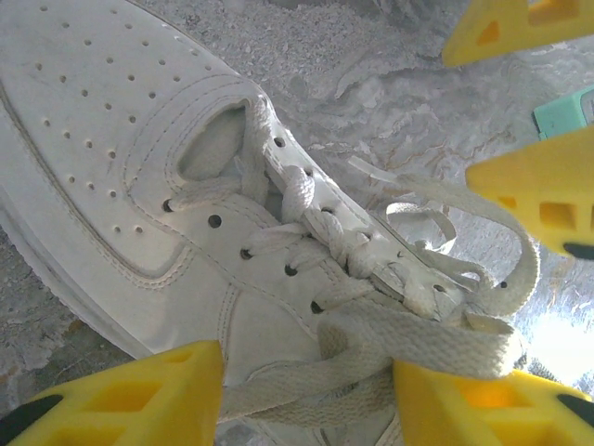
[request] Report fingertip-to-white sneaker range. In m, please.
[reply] The fingertips are 0.066 m from the white sneaker.
